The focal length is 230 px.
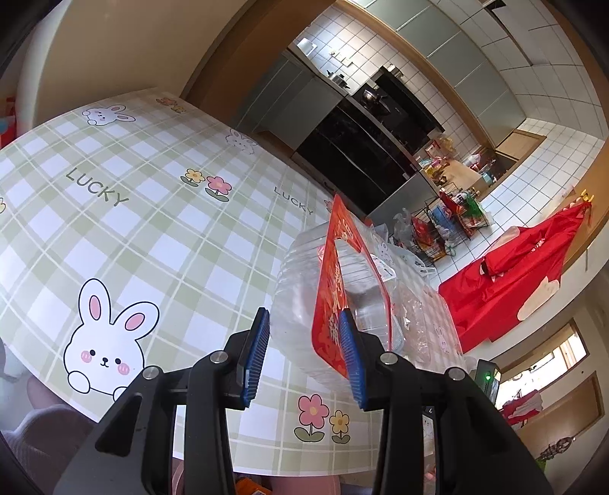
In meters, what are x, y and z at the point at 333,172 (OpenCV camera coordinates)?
(0.276, -0.735, 2.035)

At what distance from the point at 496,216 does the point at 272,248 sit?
5.808 ft

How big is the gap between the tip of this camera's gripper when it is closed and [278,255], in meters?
0.191

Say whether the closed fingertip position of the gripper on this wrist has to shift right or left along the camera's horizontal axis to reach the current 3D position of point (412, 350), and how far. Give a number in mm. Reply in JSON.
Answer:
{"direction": "right", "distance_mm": 220}

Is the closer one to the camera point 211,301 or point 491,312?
point 211,301

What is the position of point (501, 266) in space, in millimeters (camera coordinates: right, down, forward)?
(903, 62, 782)

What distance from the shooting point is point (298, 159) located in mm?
2013

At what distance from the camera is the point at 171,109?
0.360m

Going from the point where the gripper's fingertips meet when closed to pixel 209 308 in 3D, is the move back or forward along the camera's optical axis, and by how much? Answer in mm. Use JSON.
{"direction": "forward", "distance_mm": 72}

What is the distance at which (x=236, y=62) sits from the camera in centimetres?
53.3

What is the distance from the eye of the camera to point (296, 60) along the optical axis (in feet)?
3.393

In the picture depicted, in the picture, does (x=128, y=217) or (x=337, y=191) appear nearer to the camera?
(x=128, y=217)

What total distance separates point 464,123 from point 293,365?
9.482ft

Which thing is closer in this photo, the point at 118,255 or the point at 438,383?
the point at 438,383

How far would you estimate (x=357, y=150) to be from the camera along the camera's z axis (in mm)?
1869

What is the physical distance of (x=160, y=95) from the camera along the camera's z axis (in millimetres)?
366

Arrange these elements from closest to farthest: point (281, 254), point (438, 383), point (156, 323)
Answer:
point (438, 383), point (156, 323), point (281, 254)

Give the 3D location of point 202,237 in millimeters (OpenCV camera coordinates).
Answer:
(-113, -17, 246)

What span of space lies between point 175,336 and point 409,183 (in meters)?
2.119

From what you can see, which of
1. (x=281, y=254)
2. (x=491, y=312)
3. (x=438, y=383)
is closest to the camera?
(x=438, y=383)

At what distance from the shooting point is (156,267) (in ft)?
0.613

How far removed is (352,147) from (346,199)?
0.491 m

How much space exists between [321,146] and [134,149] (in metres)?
1.896

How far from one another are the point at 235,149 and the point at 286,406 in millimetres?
440

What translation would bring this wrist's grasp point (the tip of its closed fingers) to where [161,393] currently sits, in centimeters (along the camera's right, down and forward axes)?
(-4.7, 1.2, -7.3)

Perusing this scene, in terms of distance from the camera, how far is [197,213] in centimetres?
26.1

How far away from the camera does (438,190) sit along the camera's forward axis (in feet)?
5.878
